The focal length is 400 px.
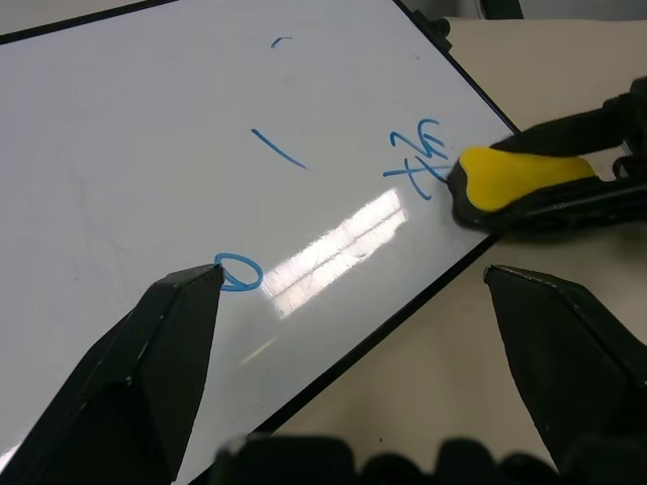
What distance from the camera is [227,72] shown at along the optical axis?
194mm

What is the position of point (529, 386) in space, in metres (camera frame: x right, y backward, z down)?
(0.044, -0.083, 0.030)

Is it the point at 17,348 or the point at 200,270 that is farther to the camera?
the point at 17,348

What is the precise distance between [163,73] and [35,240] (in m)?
0.095

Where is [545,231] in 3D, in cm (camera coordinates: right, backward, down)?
(10.1, -17.6, -0.6)

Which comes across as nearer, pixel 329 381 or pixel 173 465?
pixel 173 465

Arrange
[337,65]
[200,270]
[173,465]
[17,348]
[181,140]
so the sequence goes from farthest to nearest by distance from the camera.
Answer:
[337,65]
[181,140]
[17,348]
[200,270]
[173,465]

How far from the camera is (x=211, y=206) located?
164 millimetres

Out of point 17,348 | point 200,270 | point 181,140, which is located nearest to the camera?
point 200,270

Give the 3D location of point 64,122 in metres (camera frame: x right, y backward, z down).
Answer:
(-0.107, -0.162, -0.051)

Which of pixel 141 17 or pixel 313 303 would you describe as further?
pixel 141 17

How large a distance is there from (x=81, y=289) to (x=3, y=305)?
24mm

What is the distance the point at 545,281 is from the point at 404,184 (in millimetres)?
121

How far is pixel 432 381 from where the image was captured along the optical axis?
16.0cm

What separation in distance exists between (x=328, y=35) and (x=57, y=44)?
135 mm

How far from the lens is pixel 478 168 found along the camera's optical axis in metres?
0.184

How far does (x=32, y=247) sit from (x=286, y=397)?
0.350 ft

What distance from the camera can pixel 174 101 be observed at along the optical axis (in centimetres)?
17.9

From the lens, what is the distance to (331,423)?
145 millimetres

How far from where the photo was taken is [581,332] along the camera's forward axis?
0.067 meters

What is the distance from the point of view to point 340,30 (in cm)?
22.7

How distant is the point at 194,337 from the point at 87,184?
10.7 cm

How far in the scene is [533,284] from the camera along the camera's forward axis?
0.083 meters
